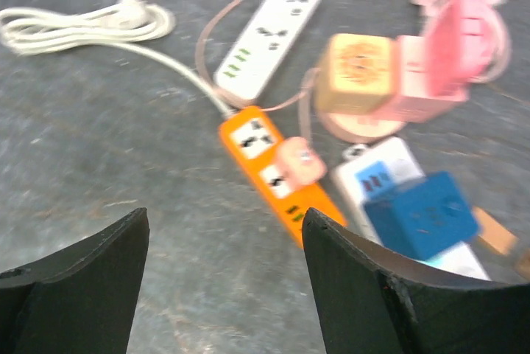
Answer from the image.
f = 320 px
If y grows downward from the top of the photo, does the tan round socket have a bigger y than the white socket strip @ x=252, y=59?
Yes.
To find the tan round socket in a copy of this photo rotated 180 degrees, should you look on the right or left?
Left.
Suppose you tipped the photo onto its side so its top edge faced right. Which of the tan round socket or the white socket strip would sit nearer the right edge?
The white socket strip.
If you widened the canvas to add room next to the white socket strip on the side away from the tan round socket, which edge would you extend, right or left?
Left.
